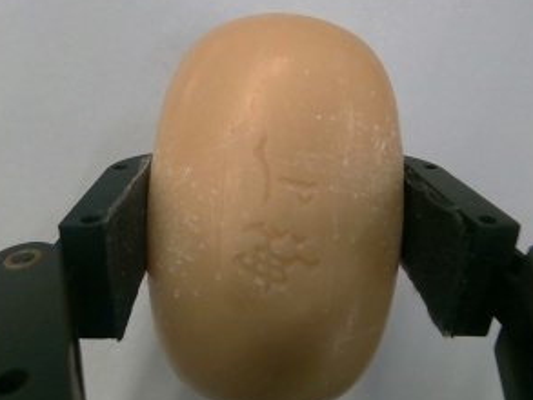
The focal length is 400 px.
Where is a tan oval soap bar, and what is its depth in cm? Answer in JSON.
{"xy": [275, 182], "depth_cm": 7.9}
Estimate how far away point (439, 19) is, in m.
0.14
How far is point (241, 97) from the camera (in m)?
0.08
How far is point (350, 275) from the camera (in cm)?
8.1
